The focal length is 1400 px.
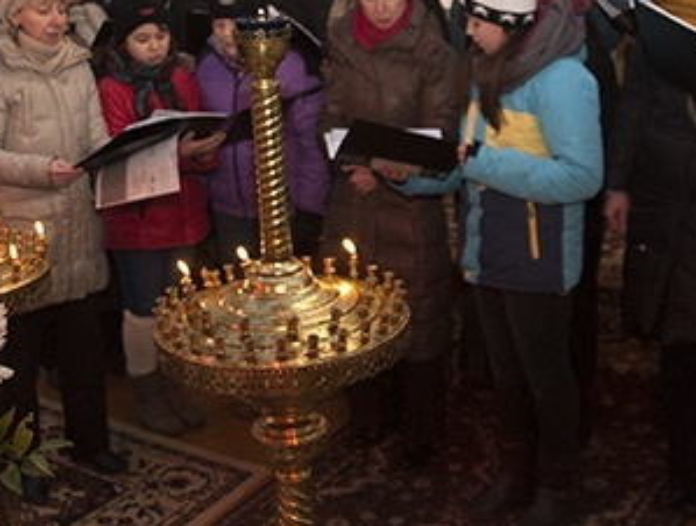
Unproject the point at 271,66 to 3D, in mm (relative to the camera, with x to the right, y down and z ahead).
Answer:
(-135, -345, 2445)

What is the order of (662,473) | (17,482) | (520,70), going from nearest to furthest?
(17,482)
(520,70)
(662,473)

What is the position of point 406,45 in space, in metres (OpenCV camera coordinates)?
(0.19, -0.70, 4.44)

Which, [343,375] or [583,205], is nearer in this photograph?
[343,375]

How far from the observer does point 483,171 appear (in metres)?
4.14

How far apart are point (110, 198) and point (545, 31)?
5.30 ft

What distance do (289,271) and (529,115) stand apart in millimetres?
1762

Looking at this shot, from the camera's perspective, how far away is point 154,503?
499cm

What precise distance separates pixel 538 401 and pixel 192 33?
1.91m

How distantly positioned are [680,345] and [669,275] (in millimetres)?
268

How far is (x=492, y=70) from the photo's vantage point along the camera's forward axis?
412cm

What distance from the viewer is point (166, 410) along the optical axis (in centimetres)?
558

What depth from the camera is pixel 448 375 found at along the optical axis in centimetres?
546

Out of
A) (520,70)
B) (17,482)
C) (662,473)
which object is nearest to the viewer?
(17,482)

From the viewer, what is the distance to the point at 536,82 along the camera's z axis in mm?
4064

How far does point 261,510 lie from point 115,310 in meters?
1.44

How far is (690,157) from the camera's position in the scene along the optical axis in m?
4.23

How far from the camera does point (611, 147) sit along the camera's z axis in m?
4.53

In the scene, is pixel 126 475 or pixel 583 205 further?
pixel 126 475

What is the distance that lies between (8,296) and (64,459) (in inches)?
103

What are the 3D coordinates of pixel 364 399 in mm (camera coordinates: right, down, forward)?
(61, 498, 5200)

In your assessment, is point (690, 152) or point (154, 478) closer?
point (690, 152)

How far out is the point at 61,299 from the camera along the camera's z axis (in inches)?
189
